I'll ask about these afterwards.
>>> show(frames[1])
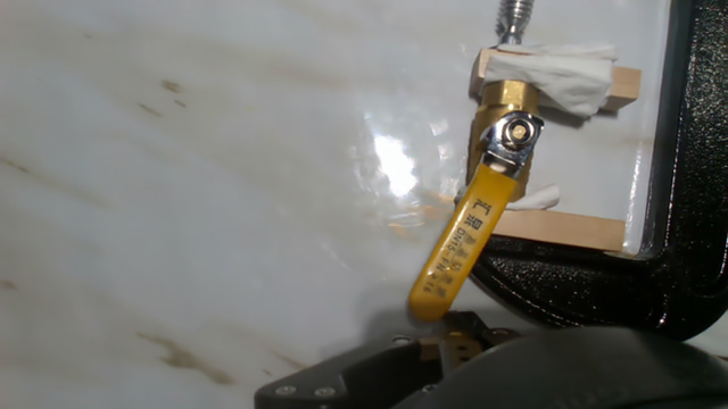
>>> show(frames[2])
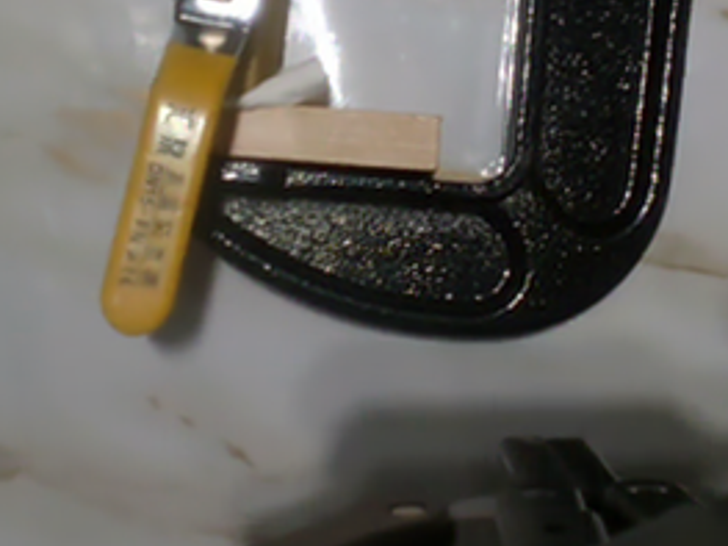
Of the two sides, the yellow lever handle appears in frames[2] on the left.
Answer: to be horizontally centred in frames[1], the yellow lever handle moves left.
